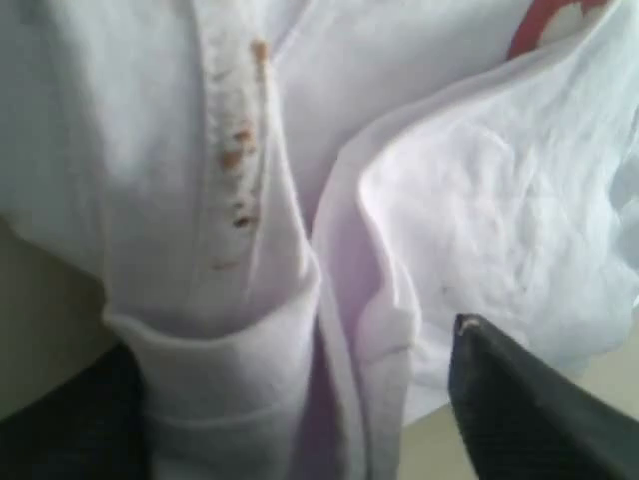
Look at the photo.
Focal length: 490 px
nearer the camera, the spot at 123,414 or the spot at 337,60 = spot at 123,414
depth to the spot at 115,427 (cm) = 8.1
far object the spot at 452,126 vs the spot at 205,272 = spot at 452,126
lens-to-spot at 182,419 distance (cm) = 9.2
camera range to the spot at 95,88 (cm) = 7.4
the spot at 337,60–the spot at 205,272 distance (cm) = 5.9
